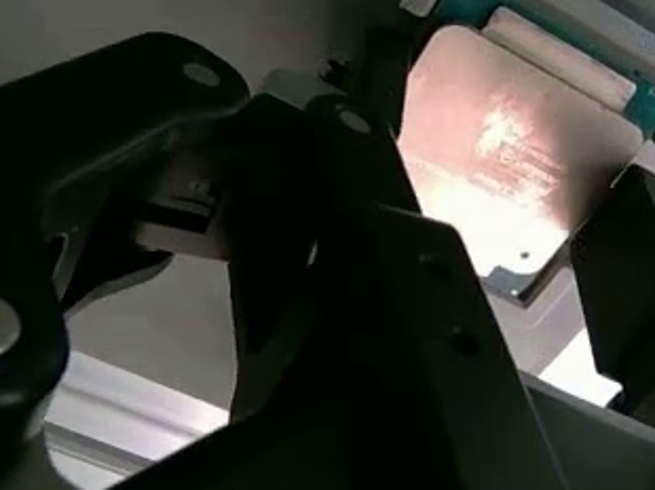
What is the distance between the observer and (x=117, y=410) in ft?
0.76

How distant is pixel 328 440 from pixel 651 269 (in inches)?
2.88

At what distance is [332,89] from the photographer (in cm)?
12.2

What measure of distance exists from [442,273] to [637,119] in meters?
0.07

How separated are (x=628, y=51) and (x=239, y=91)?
0.07 metres

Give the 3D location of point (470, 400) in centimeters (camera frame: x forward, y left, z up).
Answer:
(7.3, -1.2, -1.4)

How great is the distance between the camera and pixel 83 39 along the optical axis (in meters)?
0.16

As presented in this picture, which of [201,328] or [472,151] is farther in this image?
[201,328]

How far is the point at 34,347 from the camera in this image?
6.9 centimetres

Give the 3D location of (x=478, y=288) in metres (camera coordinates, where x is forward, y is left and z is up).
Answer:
(0.089, -0.016, -0.005)

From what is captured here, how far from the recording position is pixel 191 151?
0.344 ft

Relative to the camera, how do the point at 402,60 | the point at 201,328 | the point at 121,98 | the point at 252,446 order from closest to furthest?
the point at 252,446
the point at 121,98
the point at 402,60
the point at 201,328

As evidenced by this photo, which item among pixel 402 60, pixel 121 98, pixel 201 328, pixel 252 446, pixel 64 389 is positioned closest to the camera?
pixel 252 446

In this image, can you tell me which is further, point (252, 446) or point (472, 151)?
point (472, 151)

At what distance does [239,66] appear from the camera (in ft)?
0.52

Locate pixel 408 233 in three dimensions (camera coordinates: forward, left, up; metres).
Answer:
(0.092, -0.009, 0.001)

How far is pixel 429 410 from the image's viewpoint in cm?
7.1

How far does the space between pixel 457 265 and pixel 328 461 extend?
2.7 cm

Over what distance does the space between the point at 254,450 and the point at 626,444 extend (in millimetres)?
40

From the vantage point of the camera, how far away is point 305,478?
0.231 feet

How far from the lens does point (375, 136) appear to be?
112mm

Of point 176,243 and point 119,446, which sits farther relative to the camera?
point 119,446
